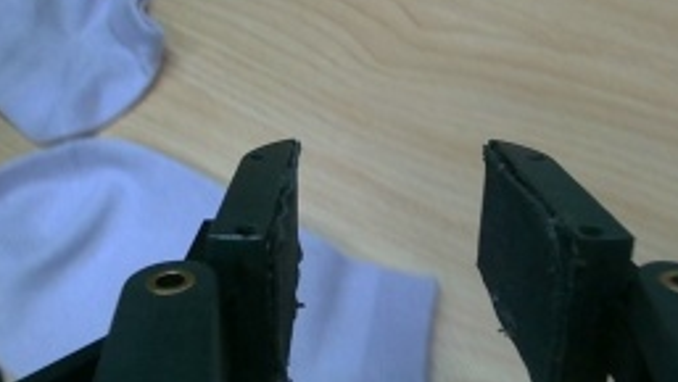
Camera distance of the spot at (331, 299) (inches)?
6.7
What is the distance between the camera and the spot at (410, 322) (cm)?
16.3
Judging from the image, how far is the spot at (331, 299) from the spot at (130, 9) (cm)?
16.2
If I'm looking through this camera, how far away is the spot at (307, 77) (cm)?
22.5
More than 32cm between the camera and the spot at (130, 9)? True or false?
False.
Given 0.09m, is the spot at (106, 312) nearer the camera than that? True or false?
False.
